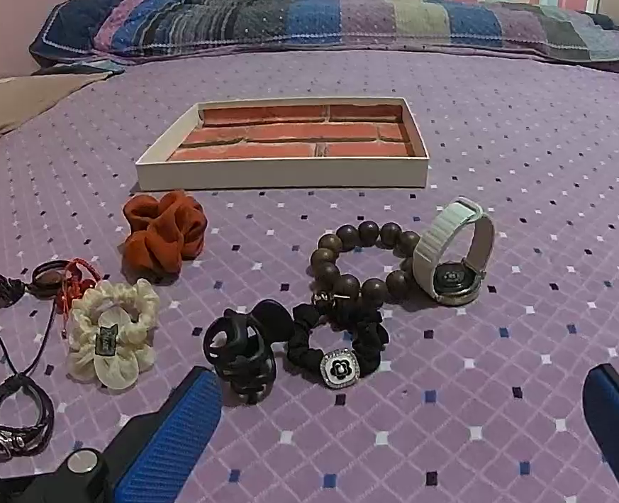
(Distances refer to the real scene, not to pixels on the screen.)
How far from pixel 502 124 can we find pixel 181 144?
1.630 ft

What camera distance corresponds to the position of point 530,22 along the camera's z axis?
1.15m

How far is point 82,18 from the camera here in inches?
50.44

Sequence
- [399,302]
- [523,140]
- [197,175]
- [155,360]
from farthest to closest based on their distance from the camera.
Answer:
[523,140], [197,175], [399,302], [155,360]

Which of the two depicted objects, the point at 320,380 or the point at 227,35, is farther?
the point at 227,35

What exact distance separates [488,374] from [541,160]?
392 millimetres

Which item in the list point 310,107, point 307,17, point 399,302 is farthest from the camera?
point 307,17

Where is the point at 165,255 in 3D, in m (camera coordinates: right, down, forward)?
(-0.113, 0.003, 0.329)

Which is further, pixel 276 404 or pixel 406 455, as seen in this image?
pixel 276 404

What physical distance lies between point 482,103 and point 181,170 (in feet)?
1.84

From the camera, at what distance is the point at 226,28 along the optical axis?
1218 millimetres

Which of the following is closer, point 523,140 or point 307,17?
point 523,140

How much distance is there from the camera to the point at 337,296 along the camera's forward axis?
0.984 ft

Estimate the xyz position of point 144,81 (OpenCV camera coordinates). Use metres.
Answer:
(-0.433, -0.415, 0.995)

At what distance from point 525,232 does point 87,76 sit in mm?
1197

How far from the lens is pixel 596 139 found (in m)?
0.59

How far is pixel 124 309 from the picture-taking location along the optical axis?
12.03 inches

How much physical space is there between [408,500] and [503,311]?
0.16 metres

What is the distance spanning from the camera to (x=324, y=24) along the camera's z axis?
1179 mm

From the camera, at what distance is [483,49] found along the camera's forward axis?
1.14 metres

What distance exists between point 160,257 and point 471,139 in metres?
0.46

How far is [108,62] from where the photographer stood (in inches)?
48.72

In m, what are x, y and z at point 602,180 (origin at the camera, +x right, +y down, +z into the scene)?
(0.376, -0.094, 0.472)
